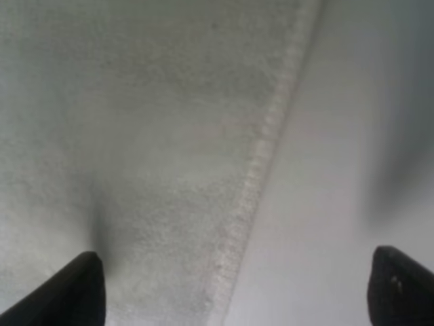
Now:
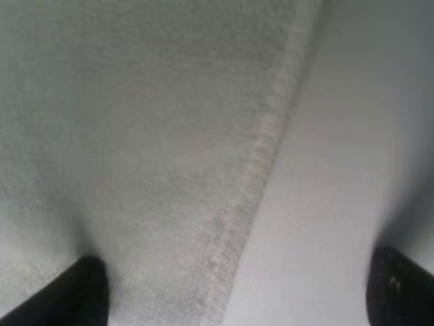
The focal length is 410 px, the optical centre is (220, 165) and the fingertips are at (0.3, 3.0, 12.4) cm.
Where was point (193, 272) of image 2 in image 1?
[200, 276]
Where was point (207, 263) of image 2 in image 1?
[212, 267]
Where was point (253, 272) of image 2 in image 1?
[254, 271]
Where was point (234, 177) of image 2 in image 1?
[234, 192]
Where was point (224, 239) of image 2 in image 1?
[228, 244]
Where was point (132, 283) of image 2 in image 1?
[145, 292]
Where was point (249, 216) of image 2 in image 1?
[248, 224]
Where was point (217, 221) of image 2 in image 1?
[220, 230]
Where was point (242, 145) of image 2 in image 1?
[240, 165]
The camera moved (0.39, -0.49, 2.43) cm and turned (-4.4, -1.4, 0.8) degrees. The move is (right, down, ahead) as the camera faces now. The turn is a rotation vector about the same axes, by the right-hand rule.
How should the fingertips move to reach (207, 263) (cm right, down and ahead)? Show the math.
Match in image 1: (212, 267)
Lens distortion: small
Without the rotation = (212, 267) rotated by (4.4, 1.4, -0.8) degrees = (223, 234)
Disparity in y = 234 − 263 = -29 px
Pixels from centre = 234 − 165 = 69 px
Depth = (focal length × move down − pixels from centre × move ahead) / disparity = (410 × (-0.49) − 69 × 2.43) / (-29) = (-200.9 − 167.67) / (-29) = -368.57 / (-29) = 12.7 cm
Right of the camera = (x − centre x) × depth / focal length = (207 − 220) × 12.7 / 410 = -0.4 cm
Down from the camera = (y − centre y) × depth / focal length = (263 − 165) × 12.7 / 410 = 3.0 cm
Offset = (right, down, depth) − fingertips = (-0.4, 3.0, 12.7) − (0.3, 3.0, 12.4) = (-0.7, 0.0, 0.3) cm
Between the fingers? yes
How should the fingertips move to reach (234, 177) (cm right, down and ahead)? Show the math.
Match in image 1: (234, 192)
Lens distortion: small
Without the rotation = (234, 192) rotated by (4.4, 1.4, -0.8) degrees = (244, 160)
Disparity in y = 160 − 177 = -17 px
Pixels from centre = 160 − 165 = -5 px
Depth = (focal length × move down − pixels from centre × move ahead) / disparity = (410 × (-0.49) − (-5) × 2.43) / (-17) = (-200.9 − (-12.15)) / (-17) = -188.75 / (-17) = 11.1 cm
Right of the camera = (x − centre x) × depth / focal length = (234 − 220) × 11.1 / 410 = 0.4 cm
Down from the camera = (y − centre y) × depth / focal length = (177 − 165) × 11.1 / 410 = 0.3 cm
Offset = (right, down, depth) − fingertips = (0.4, 0.3, 11.1) − (0.3, 3.0, 12.4) = (0.1, -2.7, -1.3) cm
Between the fingers? no
